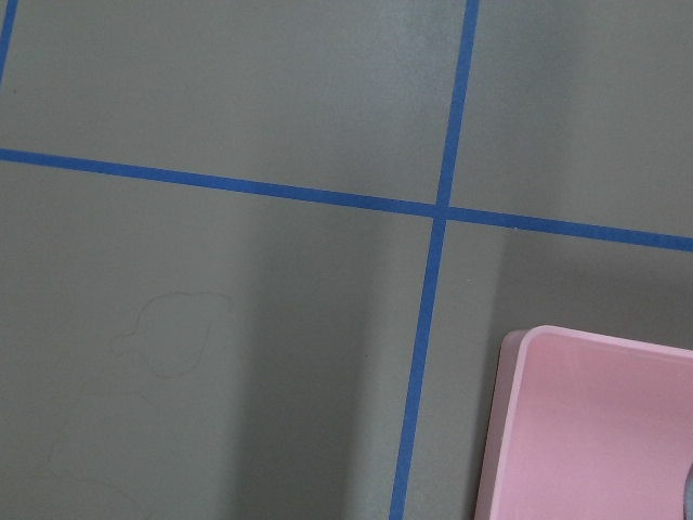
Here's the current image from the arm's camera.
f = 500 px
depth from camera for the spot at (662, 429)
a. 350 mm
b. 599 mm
a.
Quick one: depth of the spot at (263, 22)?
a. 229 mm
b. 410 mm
b.
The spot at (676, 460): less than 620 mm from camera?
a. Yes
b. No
a.
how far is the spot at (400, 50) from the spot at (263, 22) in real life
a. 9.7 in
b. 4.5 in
b.
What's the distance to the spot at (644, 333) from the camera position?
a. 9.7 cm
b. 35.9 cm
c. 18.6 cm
b.
